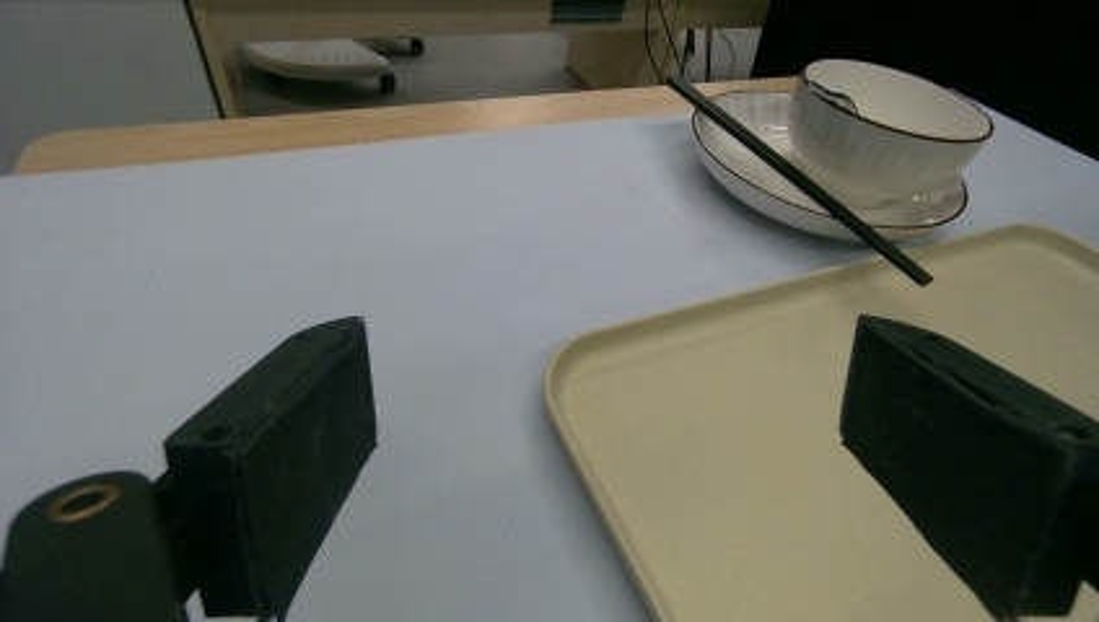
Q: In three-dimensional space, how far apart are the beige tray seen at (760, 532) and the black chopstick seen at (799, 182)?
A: About 210 millimetres
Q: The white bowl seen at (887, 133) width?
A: About 102 millimetres
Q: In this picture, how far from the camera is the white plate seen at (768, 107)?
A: About 437 millimetres
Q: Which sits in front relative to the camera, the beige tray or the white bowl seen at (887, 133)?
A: The beige tray
